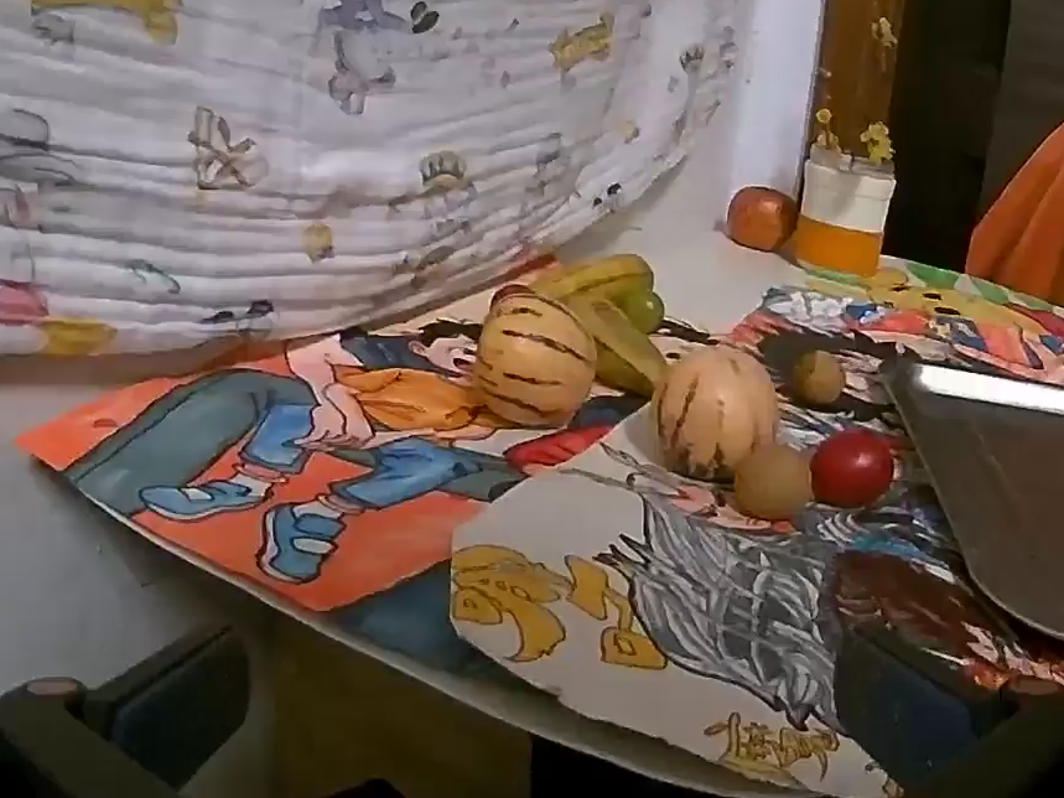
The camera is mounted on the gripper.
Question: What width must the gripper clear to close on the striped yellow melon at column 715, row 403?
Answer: 47 millimetres

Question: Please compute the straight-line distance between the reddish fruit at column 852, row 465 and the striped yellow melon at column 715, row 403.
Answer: 58 millimetres

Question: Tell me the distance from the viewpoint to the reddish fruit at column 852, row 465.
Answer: 333 millimetres

